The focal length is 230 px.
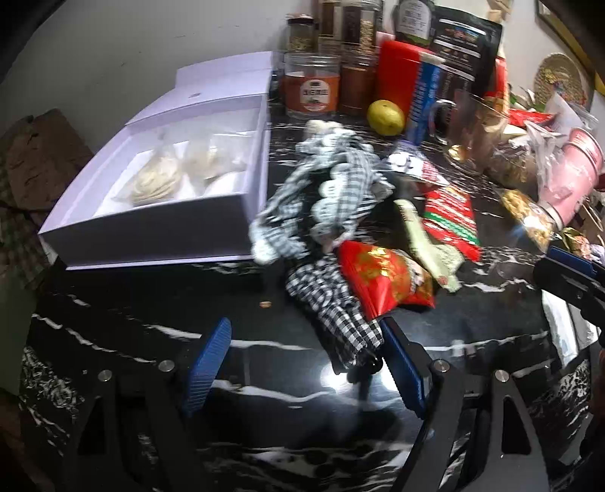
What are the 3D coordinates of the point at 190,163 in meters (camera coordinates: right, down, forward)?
(-0.115, -0.095, 0.205)

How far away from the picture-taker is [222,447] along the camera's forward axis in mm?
90

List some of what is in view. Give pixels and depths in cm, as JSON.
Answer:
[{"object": "open white box", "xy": [159, 235], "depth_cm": 13.7}]

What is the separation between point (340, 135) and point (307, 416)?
174 millimetres

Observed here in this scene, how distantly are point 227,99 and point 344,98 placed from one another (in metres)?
0.198

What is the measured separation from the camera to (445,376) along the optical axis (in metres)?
0.062

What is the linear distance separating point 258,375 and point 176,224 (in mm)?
104

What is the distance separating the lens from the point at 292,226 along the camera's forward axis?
123 millimetres

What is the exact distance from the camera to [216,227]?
0.452 feet

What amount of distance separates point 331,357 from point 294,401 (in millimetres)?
34

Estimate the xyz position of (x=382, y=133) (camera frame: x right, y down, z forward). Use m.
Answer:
(0.115, -0.175, 0.284)

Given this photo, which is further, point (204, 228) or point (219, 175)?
point (219, 175)

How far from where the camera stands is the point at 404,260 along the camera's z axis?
125mm

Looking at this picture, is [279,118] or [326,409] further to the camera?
[279,118]

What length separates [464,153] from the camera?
0.236m

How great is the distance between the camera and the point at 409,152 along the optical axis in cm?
15.4

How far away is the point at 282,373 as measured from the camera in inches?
4.69

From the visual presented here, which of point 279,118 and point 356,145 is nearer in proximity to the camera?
point 356,145
